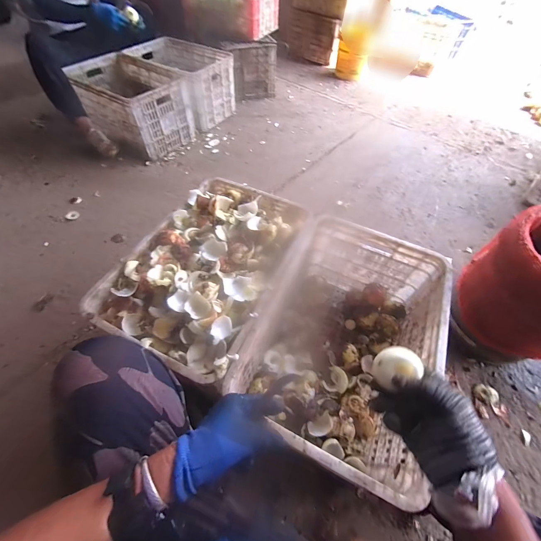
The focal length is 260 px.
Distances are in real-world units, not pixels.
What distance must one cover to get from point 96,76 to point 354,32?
1.866 meters

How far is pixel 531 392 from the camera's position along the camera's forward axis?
0.734m

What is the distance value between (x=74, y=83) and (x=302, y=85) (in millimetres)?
1470

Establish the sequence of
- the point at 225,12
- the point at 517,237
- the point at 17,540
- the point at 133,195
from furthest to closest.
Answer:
the point at 225,12 > the point at 133,195 > the point at 517,237 > the point at 17,540

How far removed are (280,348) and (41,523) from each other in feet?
1.784

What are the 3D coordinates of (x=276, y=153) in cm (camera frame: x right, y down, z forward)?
(3.3, -63.7, 142.0)

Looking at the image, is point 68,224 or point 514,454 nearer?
point 514,454

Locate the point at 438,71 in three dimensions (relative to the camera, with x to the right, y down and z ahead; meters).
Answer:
(1.338, -1.583, 2.077)

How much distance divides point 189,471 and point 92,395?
0.513 ft

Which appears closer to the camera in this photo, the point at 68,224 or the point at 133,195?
the point at 68,224

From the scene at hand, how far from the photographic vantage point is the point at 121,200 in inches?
46.86

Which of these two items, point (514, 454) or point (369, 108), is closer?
point (514, 454)

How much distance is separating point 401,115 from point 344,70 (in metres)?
0.766

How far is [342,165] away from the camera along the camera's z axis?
132.0cm

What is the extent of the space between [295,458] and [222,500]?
321 millimetres

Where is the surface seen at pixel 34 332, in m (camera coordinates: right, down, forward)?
(-0.703, 0.185, 0.779)

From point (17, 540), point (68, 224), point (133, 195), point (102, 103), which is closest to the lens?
point (17, 540)

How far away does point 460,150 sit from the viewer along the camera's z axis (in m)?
1.419

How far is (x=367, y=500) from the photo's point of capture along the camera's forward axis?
605mm

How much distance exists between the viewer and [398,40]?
200.5 cm

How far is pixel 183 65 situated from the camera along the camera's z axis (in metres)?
1.772

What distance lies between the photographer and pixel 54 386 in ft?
1.081

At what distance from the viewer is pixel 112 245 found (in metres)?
1.020
